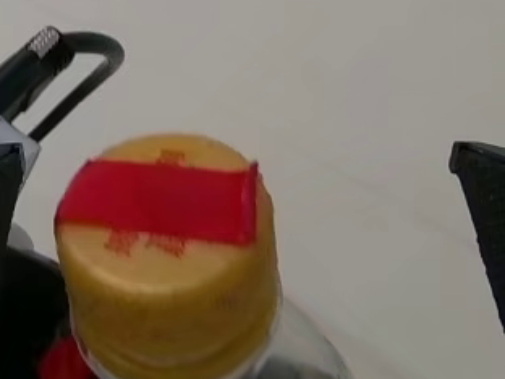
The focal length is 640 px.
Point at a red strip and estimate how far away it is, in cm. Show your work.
Location: (186, 203)
Endpoints: (65, 195), (254, 204)
Span in pixels = sqrt((254 - 65)^2 + (204 - 195)^2) = 189 px
True span ≈ 2.7 cm
Distance = focal length * true span / span in pixels = 640 * 2.7 / 189 = 9.1 cm
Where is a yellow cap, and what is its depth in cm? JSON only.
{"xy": [172, 316], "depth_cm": 8.0}
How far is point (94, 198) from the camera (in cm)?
9.1
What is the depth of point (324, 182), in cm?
37.9
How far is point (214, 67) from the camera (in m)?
0.47
